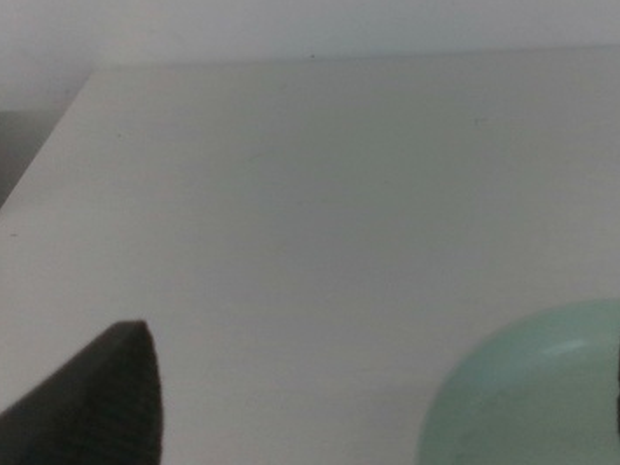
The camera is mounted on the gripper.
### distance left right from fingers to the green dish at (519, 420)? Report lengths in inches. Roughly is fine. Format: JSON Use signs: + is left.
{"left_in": -2}

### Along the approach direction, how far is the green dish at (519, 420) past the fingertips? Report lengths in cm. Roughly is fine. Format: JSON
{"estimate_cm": 15}

